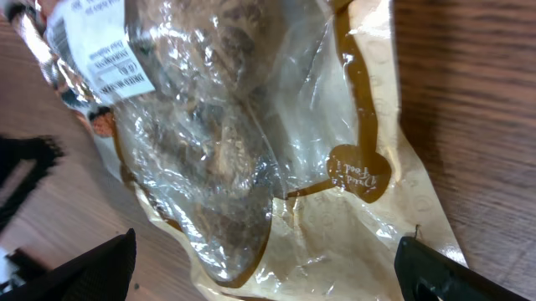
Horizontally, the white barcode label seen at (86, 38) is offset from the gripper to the left.
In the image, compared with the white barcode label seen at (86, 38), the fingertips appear lower.
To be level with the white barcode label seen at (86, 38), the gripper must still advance 3.3 cm.
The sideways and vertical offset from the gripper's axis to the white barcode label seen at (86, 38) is 6.5 cm to the left and 6.7 cm up.
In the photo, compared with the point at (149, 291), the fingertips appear higher.
